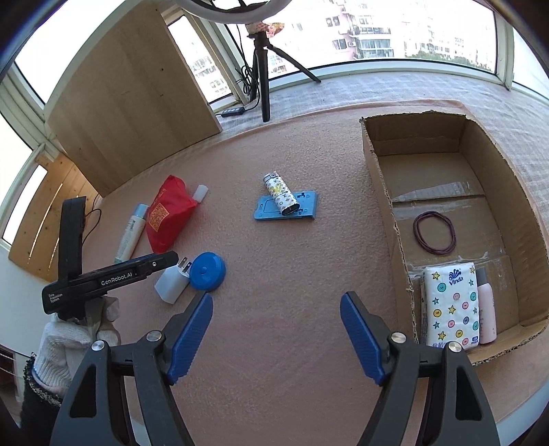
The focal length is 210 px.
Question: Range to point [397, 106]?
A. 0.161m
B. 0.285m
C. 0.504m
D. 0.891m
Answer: B

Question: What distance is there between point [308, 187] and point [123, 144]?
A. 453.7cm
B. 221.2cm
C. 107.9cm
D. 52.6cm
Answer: D

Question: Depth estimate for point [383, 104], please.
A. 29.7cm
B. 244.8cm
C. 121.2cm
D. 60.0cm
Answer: A

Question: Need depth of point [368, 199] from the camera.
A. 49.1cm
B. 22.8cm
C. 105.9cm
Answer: B

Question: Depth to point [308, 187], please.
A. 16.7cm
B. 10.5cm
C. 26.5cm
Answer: C

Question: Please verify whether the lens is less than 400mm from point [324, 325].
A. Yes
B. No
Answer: A

